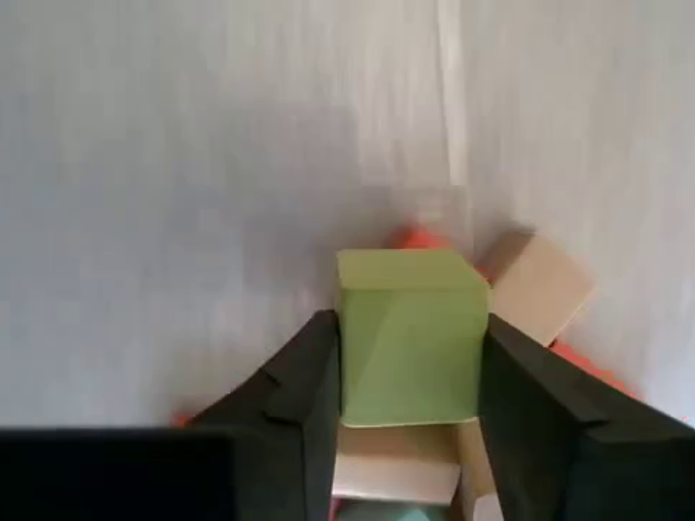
<question>Find the real distance, not the image one, between pixel (239, 420) and pixel (437, 171).
A: 5.2 centimeters
B: 11.2 centimeters
C: 1.1 centimeters
D: 2.4 centimeters</question>
<answer>B: 11.2 centimeters</answer>
<question>Depth estimate for pixel (207, 38), please.
A: 13.9 centimeters
B: 4.3 centimeters
C: 7.7 centimeters
D: 24.9 centimeters</question>
<answer>A: 13.9 centimeters</answer>
<question>Going by depth from the camera, is pixel (437, 171) the nearer one relative to the green cube at (411, 336)?
A: No
B: Yes</question>
<answer>A: No</answer>
